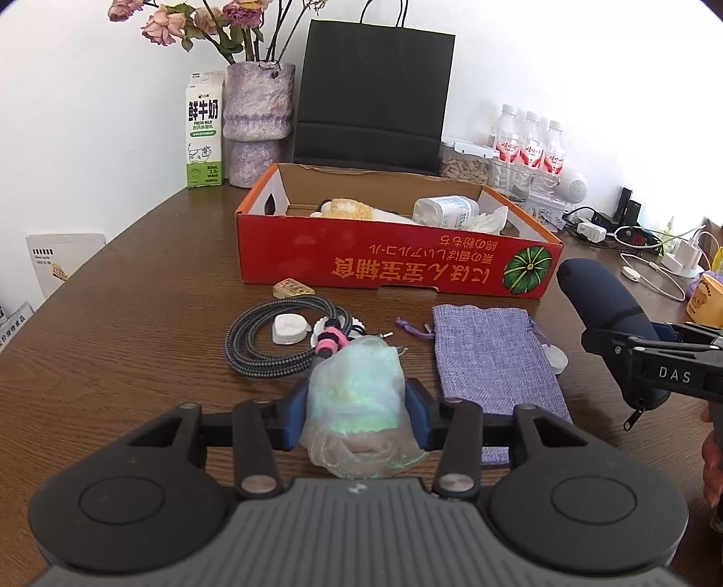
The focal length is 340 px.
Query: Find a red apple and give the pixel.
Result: Can't see any red apple.
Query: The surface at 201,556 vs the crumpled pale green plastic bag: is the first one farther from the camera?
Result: No.
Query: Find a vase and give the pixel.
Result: 258,121
